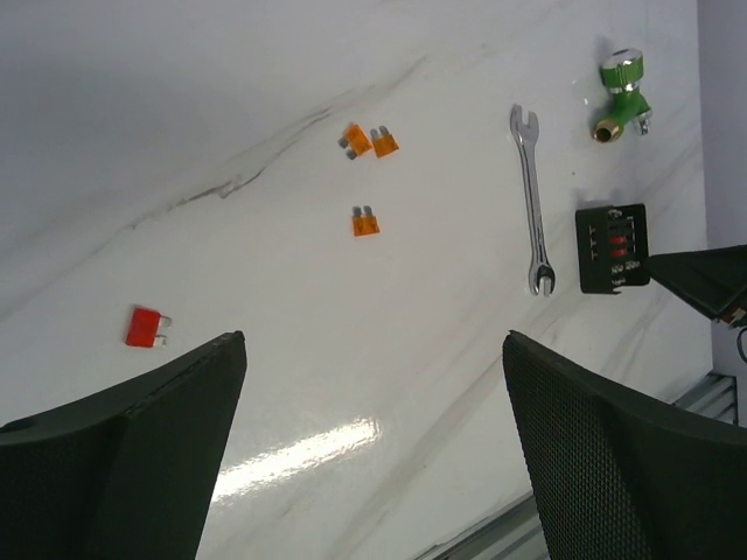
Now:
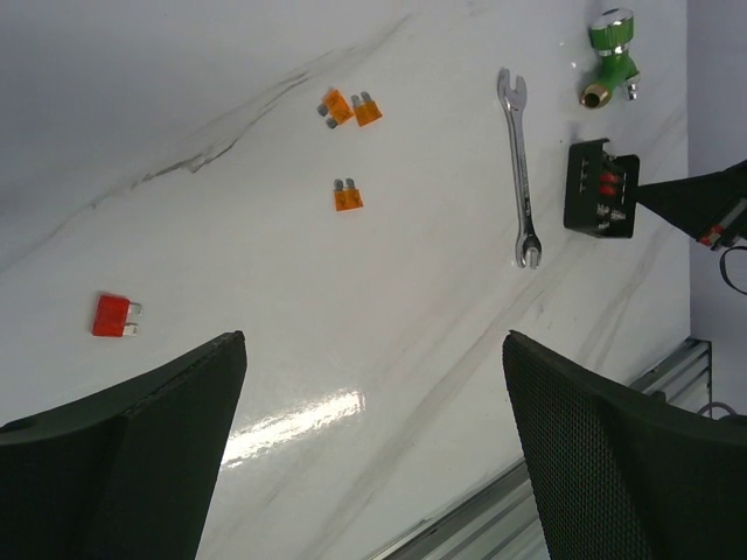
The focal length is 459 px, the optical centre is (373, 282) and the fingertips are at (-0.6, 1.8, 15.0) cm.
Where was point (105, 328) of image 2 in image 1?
[137, 338]
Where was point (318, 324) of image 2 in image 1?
[334, 344]
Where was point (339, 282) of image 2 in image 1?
[355, 305]
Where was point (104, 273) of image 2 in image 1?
[139, 288]
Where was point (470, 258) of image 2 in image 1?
[484, 284]
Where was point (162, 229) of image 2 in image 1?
[193, 249]
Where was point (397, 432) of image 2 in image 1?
[409, 453]
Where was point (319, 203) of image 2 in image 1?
[338, 229]
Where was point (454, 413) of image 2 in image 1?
[467, 438]
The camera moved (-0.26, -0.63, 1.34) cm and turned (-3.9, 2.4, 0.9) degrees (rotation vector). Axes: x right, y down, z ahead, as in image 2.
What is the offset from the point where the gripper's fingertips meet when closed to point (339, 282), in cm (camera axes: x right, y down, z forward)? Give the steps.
In image 1: (355, 305)
Lens distortion: small
With the camera's turn undone = (355, 305) rotated by (3.9, -2.4, -0.9) degrees = (336, 274)
Disparity in y = 274 - 282 = -8 px, too small to triangulate
Depth ≈ 29.4 cm
Right of the camera = (x - centre x) · depth / focal length = (339 - 373) · 29.4 / 459 = -2.2 cm
Down from the camera = (y - centre y) · depth / focal length = (282 - 282) · 29.4 / 459 = 0.0 cm
From the fingertips = (right, down, depth) - fingertips = (-2.2, 0.0, 29.4) - (-0.6, 1.8, 15.0) = (-1.6, -1.8, 14.4) cm
Between the fingers? no
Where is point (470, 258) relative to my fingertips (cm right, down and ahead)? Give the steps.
In image 1: (484, 284)
Lens distortion: small
With the camera's turn undone = (484, 284) rotated by (3.9, -2.4, -0.9) degrees = (464, 251)
Disparity in y = 251 - 258 = -7 px, too small to triangulate
Depth ≈ 37.2 cm
Right of the camera = (x - centre x) · depth / focal length = (470 - 373) · 37.2 / 459 = 7.9 cm
Down from the camera = (y - centre y) · depth / focal length = (258 - 282) · 37.2 / 459 = -1.9 cm
From the fingertips = (right, down, depth) - fingertips = (7.9, -1.9, 37.2) - (-0.6, 1.8, 15.0) = (8.5, -3.7, 22.2) cm
Between the fingers? no
